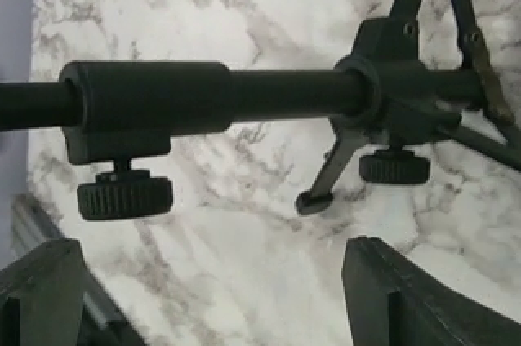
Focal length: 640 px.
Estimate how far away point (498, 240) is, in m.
0.235
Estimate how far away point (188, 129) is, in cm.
16.5
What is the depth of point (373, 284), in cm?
12.1
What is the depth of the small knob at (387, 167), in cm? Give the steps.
True span ≈ 2.1 cm
Edges: (360, 167), (428, 167)
Apparent span = 428 - 360 = 68 px
Distance from the camera = focal length · true span / apparent span = 640 · 2.1 / 68 = 19.8 cm
